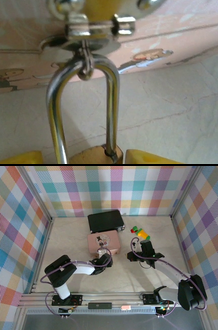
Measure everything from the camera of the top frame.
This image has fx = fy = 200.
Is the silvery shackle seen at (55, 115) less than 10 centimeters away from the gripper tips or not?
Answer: yes
